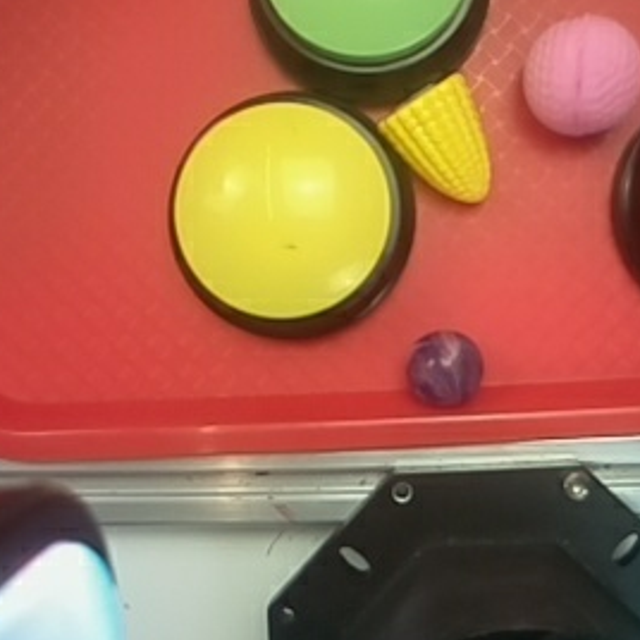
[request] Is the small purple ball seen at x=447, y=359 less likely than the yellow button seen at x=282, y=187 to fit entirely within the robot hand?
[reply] no
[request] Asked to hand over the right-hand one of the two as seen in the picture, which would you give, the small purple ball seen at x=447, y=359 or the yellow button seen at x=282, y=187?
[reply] the small purple ball
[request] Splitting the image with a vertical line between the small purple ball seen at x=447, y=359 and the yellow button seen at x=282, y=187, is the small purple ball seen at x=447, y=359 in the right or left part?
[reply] right
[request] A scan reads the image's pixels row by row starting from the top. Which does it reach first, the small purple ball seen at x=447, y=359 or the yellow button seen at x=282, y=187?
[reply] the yellow button
